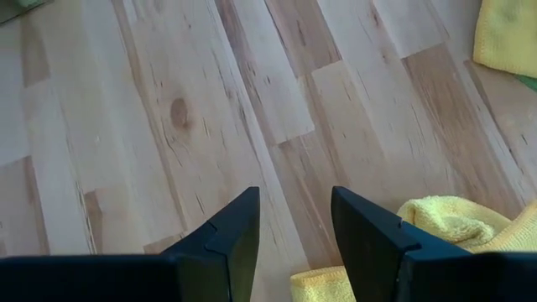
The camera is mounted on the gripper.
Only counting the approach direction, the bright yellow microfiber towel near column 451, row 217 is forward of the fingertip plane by 6 cm.
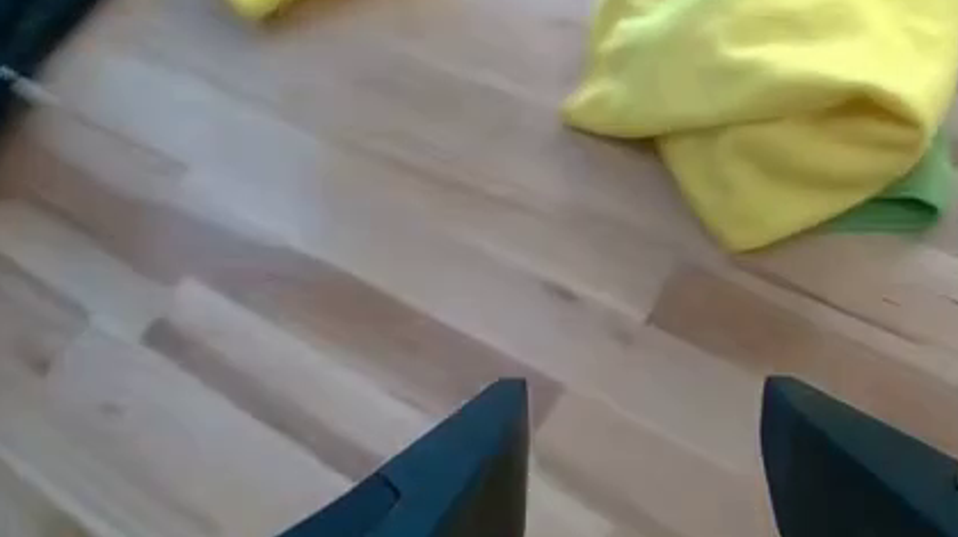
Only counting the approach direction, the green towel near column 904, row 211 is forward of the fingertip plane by 24 cm.
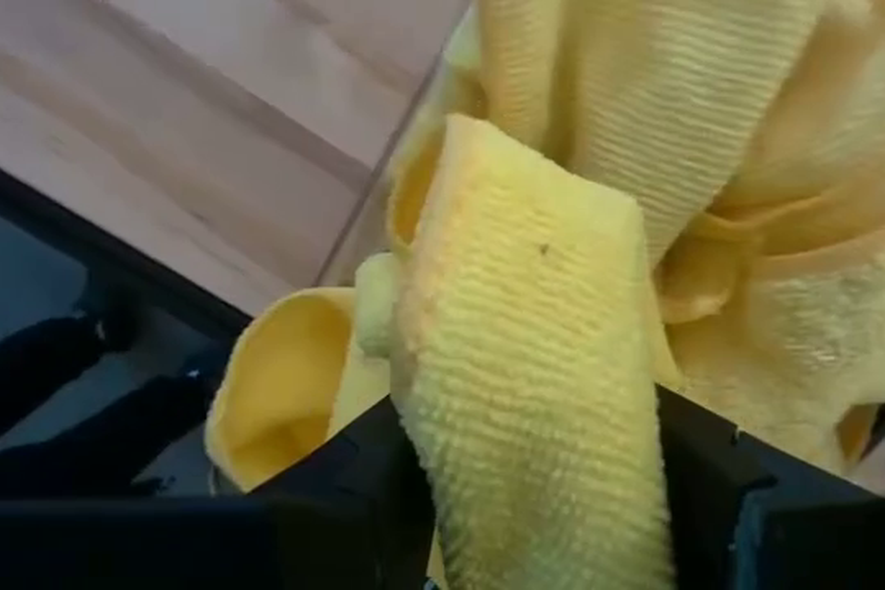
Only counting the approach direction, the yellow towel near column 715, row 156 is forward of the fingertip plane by 3 cm.
